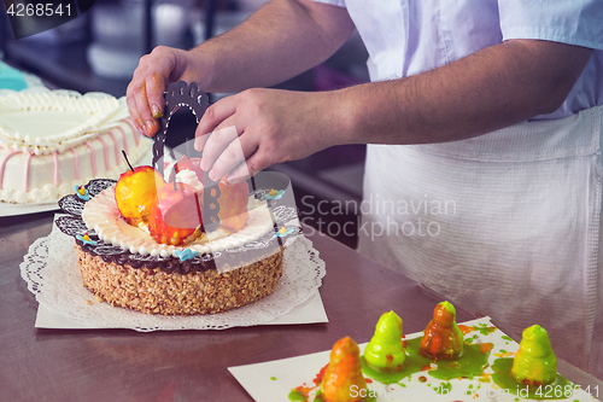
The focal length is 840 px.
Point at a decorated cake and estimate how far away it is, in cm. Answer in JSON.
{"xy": [175, 242], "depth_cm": 95.8}
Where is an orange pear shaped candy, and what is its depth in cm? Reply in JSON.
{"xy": [344, 373], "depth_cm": 81.7}
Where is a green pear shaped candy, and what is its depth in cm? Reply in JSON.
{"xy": [534, 359], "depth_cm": 84.8}
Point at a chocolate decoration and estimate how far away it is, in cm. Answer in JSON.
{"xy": [198, 110], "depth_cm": 95.7}
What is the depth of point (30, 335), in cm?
92.1
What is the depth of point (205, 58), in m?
1.201
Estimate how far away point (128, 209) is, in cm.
100.8
